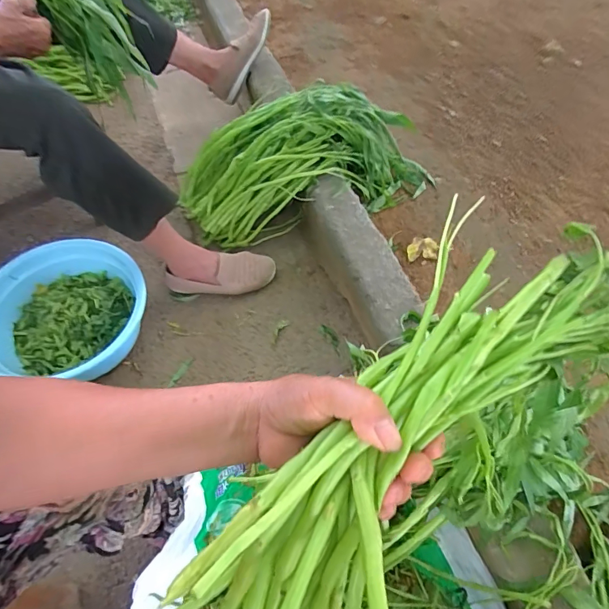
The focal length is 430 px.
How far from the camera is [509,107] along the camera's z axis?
1200 mm

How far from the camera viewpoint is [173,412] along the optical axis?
0.275 m

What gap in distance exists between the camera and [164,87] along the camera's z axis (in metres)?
1.252

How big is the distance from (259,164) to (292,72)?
619mm

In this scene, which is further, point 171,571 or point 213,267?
point 213,267

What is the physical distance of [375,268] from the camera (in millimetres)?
792

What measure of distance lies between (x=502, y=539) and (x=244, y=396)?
1.446 ft

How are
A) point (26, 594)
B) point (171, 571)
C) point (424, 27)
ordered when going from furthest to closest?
point (424, 27) > point (171, 571) > point (26, 594)

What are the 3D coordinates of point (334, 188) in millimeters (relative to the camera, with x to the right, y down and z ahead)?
(62, -235, 907)

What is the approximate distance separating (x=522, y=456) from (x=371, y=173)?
68.5 cm

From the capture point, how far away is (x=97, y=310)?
0.842m

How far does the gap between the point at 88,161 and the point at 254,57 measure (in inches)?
27.07

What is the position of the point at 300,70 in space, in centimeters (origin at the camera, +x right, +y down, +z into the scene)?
(-1.1, -69.6, 135.6)

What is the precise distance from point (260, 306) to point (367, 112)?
1.571ft

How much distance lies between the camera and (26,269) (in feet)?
2.806

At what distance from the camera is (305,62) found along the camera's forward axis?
1356 mm

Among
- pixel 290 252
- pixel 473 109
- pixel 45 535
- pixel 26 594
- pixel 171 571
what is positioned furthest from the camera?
pixel 473 109

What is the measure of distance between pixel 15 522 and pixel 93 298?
61.1 cm

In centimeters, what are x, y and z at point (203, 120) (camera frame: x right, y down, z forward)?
(-29.5, -53.0, 131.1)

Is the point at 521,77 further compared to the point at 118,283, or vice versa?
the point at 521,77

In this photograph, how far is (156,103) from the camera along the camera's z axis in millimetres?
1297

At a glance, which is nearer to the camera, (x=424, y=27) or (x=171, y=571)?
(x=171, y=571)

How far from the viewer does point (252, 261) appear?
3.009 ft
